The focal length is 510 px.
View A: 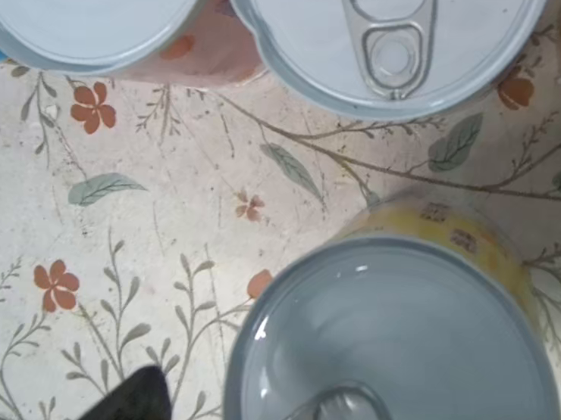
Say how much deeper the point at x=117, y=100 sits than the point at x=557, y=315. roughly 5.1 cm
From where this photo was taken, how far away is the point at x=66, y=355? roughly 23.0 cm
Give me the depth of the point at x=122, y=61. roughly 13.3 cm
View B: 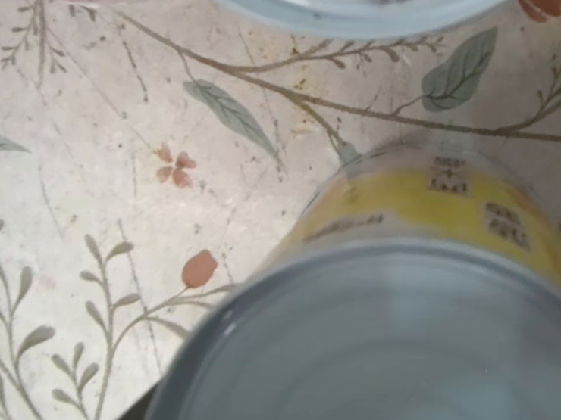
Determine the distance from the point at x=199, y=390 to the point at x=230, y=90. roughly 7.5 cm
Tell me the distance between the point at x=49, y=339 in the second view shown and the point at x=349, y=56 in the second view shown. roughly 11.0 cm
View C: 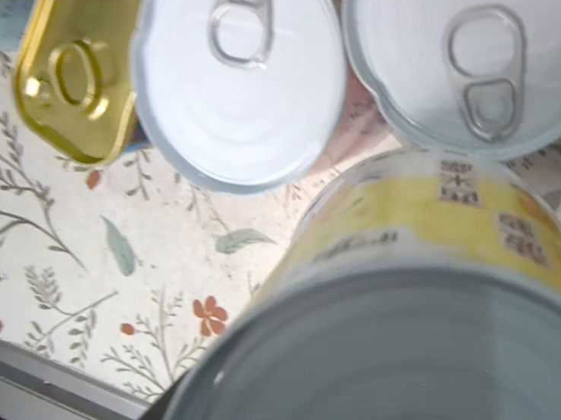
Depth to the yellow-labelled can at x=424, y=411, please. roughly 6.8 cm
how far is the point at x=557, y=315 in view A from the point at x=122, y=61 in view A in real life roughly 14.3 cm
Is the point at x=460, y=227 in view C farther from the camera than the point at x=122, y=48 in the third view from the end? no
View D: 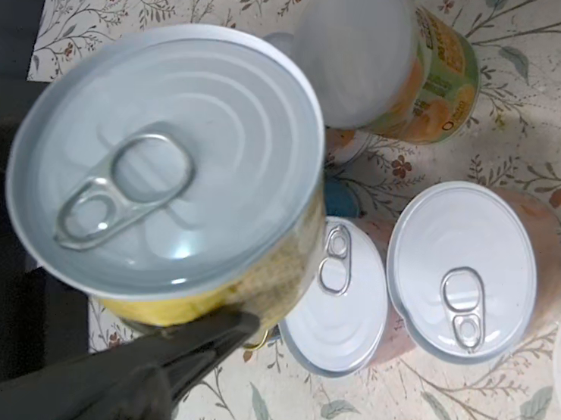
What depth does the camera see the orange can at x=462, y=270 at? roughly 22.4 cm
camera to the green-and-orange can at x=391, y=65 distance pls roughly 22.7 cm
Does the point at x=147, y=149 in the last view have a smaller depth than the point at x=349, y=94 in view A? no
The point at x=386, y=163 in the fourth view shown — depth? roughly 32.9 cm
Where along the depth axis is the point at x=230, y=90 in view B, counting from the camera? roughly 13.3 cm
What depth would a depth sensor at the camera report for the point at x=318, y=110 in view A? roughly 17.8 cm
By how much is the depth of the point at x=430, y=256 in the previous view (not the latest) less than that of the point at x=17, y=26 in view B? 8.0 cm
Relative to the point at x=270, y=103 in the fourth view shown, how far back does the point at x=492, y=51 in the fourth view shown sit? roughly 12.9 cm
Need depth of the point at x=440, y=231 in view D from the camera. roughly 23.4 cm
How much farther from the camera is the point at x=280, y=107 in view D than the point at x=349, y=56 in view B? 2.4 cm
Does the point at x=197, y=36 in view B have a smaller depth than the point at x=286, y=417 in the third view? no
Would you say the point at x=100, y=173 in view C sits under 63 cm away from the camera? yes
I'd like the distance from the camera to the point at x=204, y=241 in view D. roughly 13.8 cm
